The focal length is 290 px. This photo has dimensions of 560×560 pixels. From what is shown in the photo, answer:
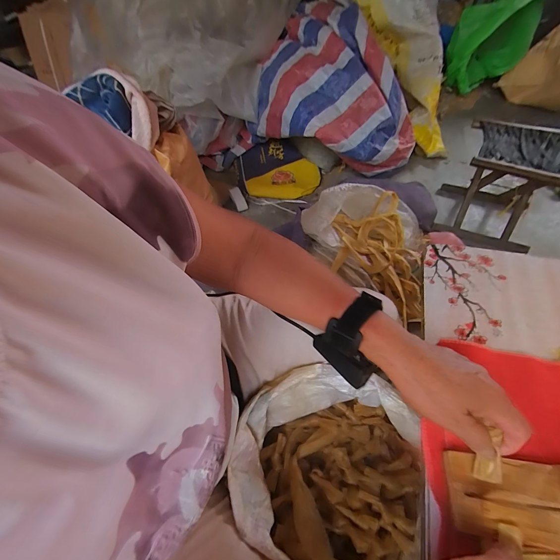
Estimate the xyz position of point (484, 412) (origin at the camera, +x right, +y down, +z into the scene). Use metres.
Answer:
(0.166, 0.108, 0.234)

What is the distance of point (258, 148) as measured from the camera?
1.26 m

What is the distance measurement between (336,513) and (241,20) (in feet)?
4.92

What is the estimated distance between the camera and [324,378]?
1.277ft

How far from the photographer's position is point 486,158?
2.805 ft

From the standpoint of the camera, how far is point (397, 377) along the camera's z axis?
9.80 inches

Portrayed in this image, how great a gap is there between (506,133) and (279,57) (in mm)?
829

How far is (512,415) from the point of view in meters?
0.23

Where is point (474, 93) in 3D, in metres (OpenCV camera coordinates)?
(1.019, -0.975, 1.510)

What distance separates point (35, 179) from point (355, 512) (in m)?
0.51

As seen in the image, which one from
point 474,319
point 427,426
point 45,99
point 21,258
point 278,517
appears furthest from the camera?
point 278,517

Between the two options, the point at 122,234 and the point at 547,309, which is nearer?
the point at 122,234

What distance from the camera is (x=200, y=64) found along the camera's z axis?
105.2 cm

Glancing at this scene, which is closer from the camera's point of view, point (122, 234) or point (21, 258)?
point (21, 258)

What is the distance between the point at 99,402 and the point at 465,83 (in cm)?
196.0

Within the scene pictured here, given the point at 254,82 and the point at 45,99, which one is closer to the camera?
the point at 45,99

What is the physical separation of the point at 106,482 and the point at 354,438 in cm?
37.3

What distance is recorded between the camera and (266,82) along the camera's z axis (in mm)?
1090

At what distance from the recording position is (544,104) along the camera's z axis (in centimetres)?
158.5

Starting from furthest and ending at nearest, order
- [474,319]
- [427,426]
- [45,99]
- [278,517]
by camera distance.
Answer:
[278,517], [474,319], [427,426], [45,99]

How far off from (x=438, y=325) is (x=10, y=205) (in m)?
0.41

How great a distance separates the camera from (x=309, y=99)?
1.01 m

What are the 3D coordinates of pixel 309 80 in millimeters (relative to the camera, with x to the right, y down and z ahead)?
(105, -701, 1013)
